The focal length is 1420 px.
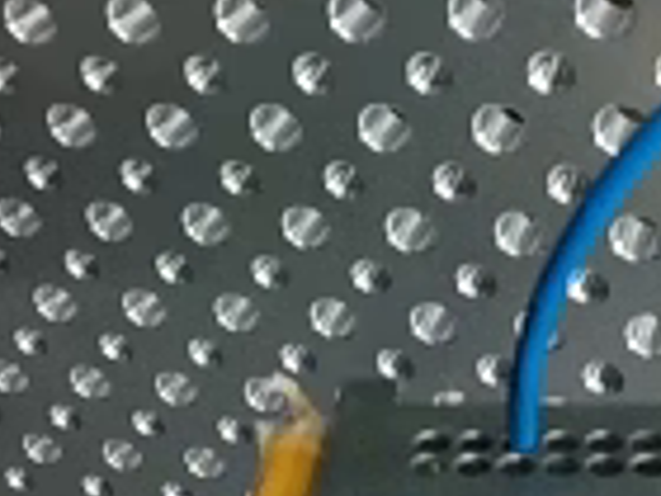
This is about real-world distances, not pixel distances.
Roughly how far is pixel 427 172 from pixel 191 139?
4.4 centimetres

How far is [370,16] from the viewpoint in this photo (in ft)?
0.74

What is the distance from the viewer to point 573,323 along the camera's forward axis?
0.789 ft

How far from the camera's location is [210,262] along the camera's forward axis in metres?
0.27

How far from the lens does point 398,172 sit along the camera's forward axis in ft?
0.78

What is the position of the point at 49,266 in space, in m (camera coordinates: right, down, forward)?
(-0.053, 0.004, 0.284)

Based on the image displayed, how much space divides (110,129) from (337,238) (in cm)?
4.4

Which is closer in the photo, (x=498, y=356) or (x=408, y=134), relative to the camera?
(x=408, y=134)

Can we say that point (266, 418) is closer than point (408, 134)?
No

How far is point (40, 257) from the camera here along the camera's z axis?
11.17 inches

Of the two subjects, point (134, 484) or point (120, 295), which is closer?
point (120, 295)

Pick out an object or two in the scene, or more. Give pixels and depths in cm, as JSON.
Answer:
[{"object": "perforated table", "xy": [120, 144], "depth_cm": 25.8}]

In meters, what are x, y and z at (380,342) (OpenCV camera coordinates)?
(0.009, 0.017, 0.261)

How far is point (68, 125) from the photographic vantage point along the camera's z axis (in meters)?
0.26

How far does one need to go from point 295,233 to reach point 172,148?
0.03 meters

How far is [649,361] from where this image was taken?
9.39 inches

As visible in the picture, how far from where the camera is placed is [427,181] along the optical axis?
0.24 m

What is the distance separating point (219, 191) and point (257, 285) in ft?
0.07
